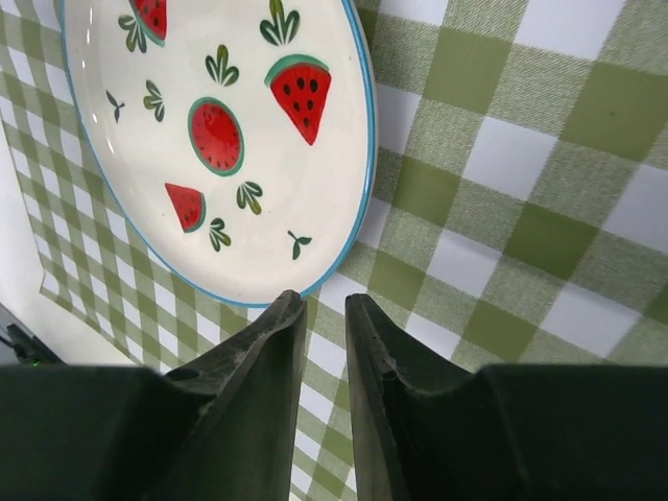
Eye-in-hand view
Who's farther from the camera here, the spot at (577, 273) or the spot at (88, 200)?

The spot at (88, 200) lies farther out.

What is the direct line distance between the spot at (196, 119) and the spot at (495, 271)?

It's about 16.5 cm.

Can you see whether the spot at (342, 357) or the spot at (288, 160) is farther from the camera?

It would be the spot at (342, 357).

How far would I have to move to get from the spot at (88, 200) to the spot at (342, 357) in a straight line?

Close to 25.1 cm.

